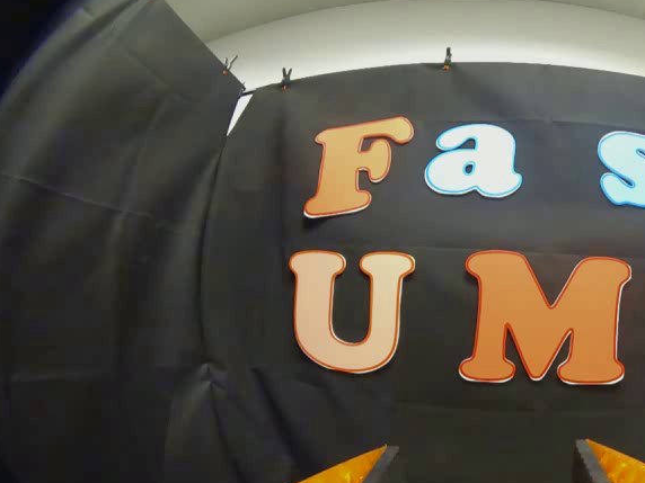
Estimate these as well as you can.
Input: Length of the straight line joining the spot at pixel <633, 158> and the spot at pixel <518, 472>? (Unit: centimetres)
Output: 93 cm
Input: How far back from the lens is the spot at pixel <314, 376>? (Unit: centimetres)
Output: 82 cm
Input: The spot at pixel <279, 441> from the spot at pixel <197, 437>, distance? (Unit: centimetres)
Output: 24 cm
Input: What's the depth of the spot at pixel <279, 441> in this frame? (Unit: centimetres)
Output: 84 cm
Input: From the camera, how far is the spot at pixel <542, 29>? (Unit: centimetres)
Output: 118 cm
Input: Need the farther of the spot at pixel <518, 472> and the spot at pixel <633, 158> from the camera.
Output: the spot at pixel <633, 158>
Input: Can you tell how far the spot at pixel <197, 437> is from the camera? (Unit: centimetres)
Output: 73 cm
